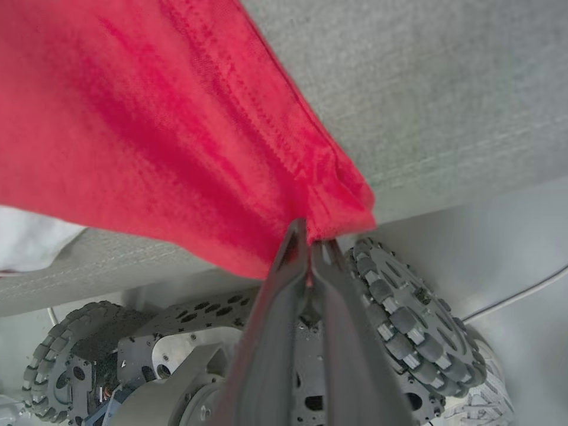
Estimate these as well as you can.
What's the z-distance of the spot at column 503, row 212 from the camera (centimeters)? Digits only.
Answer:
31.1
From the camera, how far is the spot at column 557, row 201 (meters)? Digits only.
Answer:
0.293
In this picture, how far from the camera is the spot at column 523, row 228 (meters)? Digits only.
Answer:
0.312
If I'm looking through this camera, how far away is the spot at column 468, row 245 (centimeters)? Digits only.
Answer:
33.3
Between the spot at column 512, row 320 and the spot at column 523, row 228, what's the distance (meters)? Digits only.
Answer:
0.124
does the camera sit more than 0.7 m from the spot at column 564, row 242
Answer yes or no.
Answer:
No
